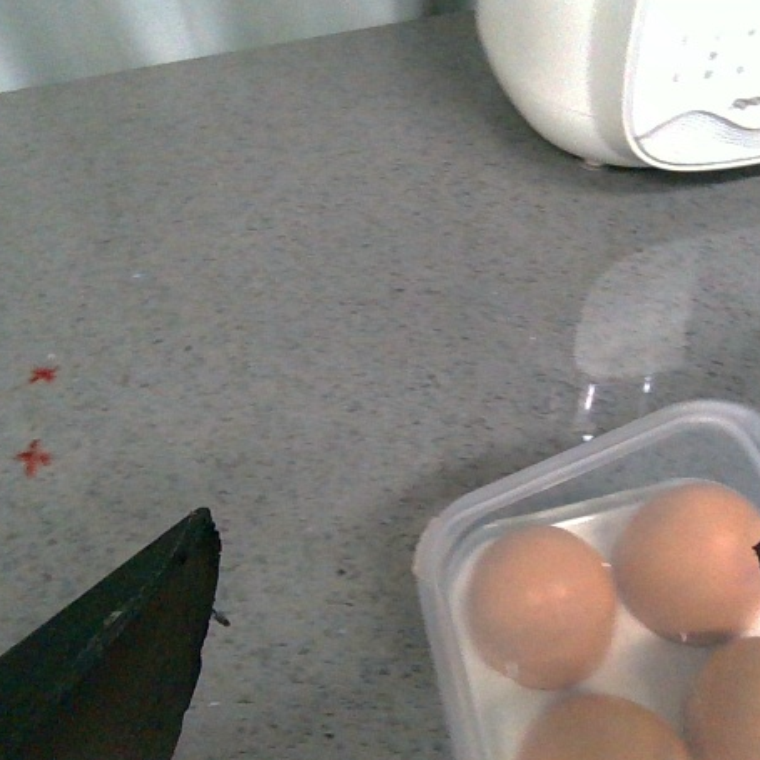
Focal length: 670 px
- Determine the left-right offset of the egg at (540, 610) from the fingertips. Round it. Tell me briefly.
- For the egg at (540, 610): 0.02m right.
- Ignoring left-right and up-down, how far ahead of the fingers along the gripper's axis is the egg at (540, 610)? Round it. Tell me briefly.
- Looks like 0.04m.
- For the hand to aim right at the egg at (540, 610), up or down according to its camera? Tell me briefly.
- Down, in its own frame.
